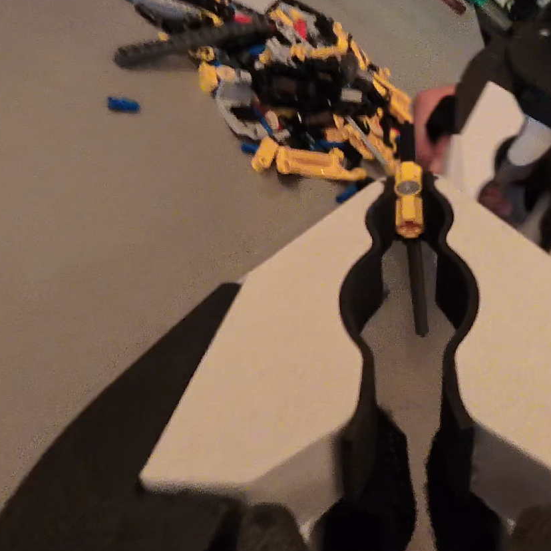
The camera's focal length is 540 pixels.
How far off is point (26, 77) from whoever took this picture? ~27.6 cm
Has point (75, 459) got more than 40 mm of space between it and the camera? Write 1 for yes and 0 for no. 1
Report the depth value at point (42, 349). ~20.4 cm
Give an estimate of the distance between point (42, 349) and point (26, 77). ~14.0 cm
